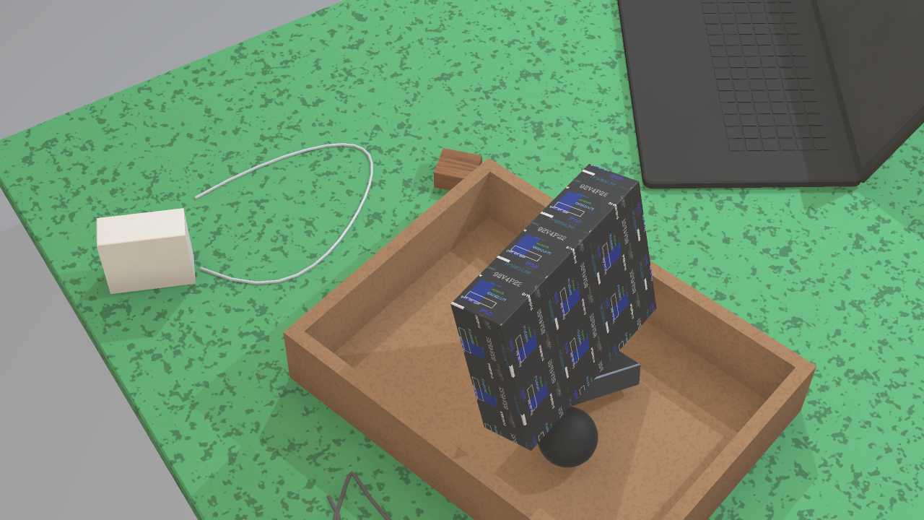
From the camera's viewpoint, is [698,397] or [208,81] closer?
[698,397]

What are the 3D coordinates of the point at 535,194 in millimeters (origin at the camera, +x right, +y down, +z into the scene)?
(76, -67, 1476)

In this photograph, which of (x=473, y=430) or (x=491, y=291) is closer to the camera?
(x=491, y=291)

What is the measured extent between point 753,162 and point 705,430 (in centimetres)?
35.3

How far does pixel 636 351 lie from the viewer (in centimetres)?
144.2

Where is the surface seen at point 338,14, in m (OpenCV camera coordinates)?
(-0.150, -0.299, 1.758)

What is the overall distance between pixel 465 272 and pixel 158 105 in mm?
429

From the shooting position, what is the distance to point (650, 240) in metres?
1.537

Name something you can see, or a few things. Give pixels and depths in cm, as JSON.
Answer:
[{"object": "ball", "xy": [570, 439], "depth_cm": 131.7}]

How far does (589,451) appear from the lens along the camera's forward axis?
1.328 metres

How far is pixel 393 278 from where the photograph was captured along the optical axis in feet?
4.762

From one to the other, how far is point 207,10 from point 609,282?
1.787 m

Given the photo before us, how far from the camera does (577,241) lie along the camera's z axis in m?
1.248

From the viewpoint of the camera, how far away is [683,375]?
1.425 metres

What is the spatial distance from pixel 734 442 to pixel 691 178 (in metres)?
0.381

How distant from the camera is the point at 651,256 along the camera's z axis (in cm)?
152.4

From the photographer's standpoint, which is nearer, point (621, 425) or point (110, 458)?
point (621, 425)

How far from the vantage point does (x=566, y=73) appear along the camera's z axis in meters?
1.697
